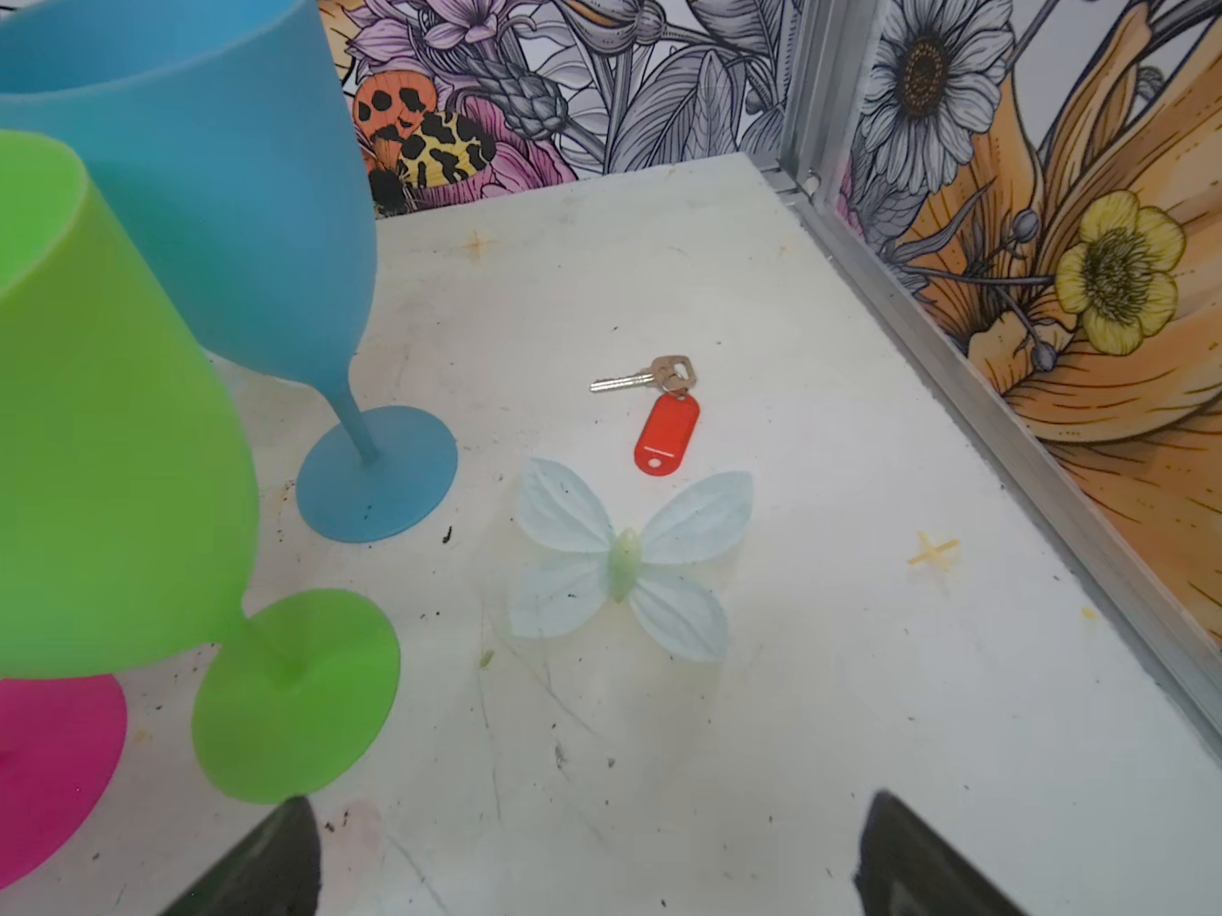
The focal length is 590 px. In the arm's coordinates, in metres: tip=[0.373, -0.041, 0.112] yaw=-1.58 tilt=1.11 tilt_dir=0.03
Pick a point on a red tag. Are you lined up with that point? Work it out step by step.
Red tag: at (672, 420)
Going straight down, the gripper lands at: (618, 888)
Error right in the picture ≈ 0.030 m
Error up in the picture ≈ 0.175 m
Picture right, in the arm's axes = (cos(yaw), sin(yaw)) = (cos(-1.58), sin(-1.58)) = (-0.009, -1.000)
Picture up, in the arm's axes = (-sin(yaw), cos(yaw)) = (1.000, -0.009)
Move = error right × picture right + error up × picture up = 0.030 × (-0.009, -1.000) + 0.175 × (1.000, -0.009) = (0.175, -0.032) m
Target = tip + move = (0.373, -0.041) + (0.175, -0.032) = (0.548, -0.073) m
Length of the move = √(0.175² + (-0.032)²) = 0.178 m
Lined up (within 0.02 m)? 0.178 ≥ 0.02, so no
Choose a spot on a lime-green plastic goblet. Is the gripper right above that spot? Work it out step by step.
Lime-green plastic goblet: at (12, 508)
Going straight down, the gripper lands at: (618, 888)
Error right in the picture ≈ -0.086 m
Error up in the picture ≈ 0.034 m
Picture right, in the arm's axes = (cos(yaw), sin(yaw)) = (cos(-1.58), sin(-1.58)) = (-0.009, -1.000)
Picture up, in the arm's axes = (-sin(yaw), cos(yaw)) = (1.000, -0.009)
Move = error right × picture right + error up × picture up = -0.086 × (-0.009, -1.000) + 0.034 × (1.000, -0.009) = (0.035, 0.086) m
Target = tip + move = (0.373, -0.041) + (0.035, 0.086) = (0.408, 0.045) m
Length of the move = √(0.035² + 0.086²) = 0.093 m
Lined up (within 0.02 m)? 0.093 ≥ 0.02, so no
